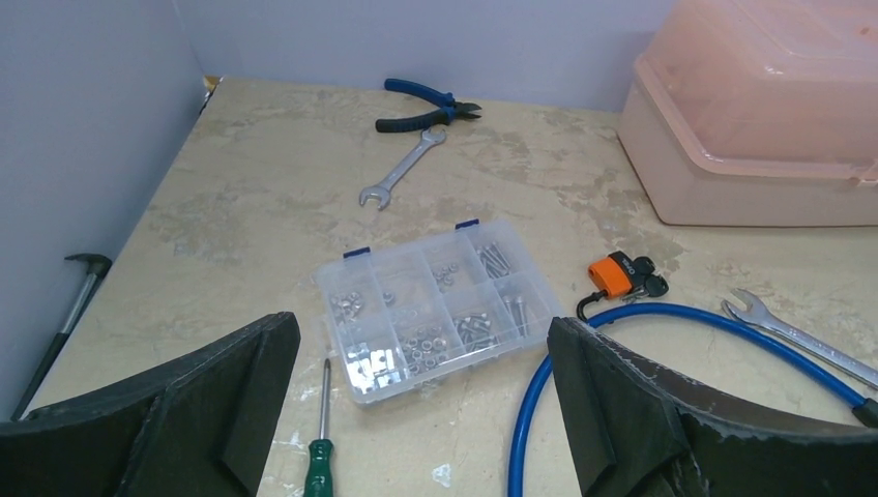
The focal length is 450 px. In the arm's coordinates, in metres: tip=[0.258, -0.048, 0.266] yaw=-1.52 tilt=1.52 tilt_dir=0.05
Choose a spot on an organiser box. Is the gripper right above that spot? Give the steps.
Organiser box: at (435, 311)
Where the gripper would land: (410, 487)
Error right in the picture ≈ 0.015 m
Error up in the picture ≈ 0.135 m
Picture right, in the arm's axes = (cos(yaw), sin(yaw)) = (cos(-1.52), sin(-1.52)) = (0.051, -0.999)
Picture up, in the arm's axes = (-sin(yaw), cos(yaw)) = (0.999, 0.051)
Move = error right * picture right + error up * picture up = 0.015 * (0.051, -0.999) + 0.135 * (0.999, 0.051) = (0.136, -0.008) m
New position = tip + move = (0.258, -0.048) + (0.136, -0.008) = (0.394, -0.056) m
Length of the move = sqrt(0.136^2 + (-0.008)^2) = 0.136 m
Lined up (within 0.02 m)? 0.136 >= 0.02, so no
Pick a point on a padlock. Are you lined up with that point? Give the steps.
Padlock: at (614, 275)
Where the gripper would land: (410, 487)
Error right in the picture ≈ 0.204 m
Error up in the picture ≈ 0.198 m
Picture right, in the arm's axes = (cos(yaw), sin(yaw)) = (cos(-1.52), sin(-1.52)) = (0.051, -0.999)
Picture up, in the arm's axes = (-sin(yaw), cos(yaw)) = (0.999, 0.051)
Move = error right * picture right + error up * picture up = 0.204 * (0.051, -0.999) + 0.198 * (0.999, 0.051) = (0.208, -0.194) m
New position = tip + move = (0.258, -0.048) + (0.208, -0.194) = (0.466, -0.242) m
Length of the move = sqrt(0.208^2 + (-0.194)^2) = 0.284 m
Lined up (within 0.02 m)? 0.284 >= 0.02, so no
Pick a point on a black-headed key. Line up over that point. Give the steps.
Black-headed key: at (650, 283)
Where the gripper would land: (410, 487)
Error right in the picture ≈ 0.245 m
Error up in the picture ≈ 0.195 m
Picture right, in the arm's axes = (cos(yaw), sin(yaw)) = (cos(-1.52), sin(-1.52)) = (0.051, -0.999)
Picture up, in the arm's axes = (-sin(yaw), cos(yaw)) = (0.999, 0.051)
Move = error right * picture right + error up * picture up = 0.245 * (0.051, -0.999) + 0.195 * (0.999, 0.051) = (0.207, -0.235) m
New position = tip + move = (0.258, -0.048) + (0.207, -0.235) = (0.465, -0.283) m
Length of the move = sqrt(0.207^2 + (-0.235)^2) = 0.313 m
Lined up already (within 0.02 m)? 0.313 >= 0.02, so no
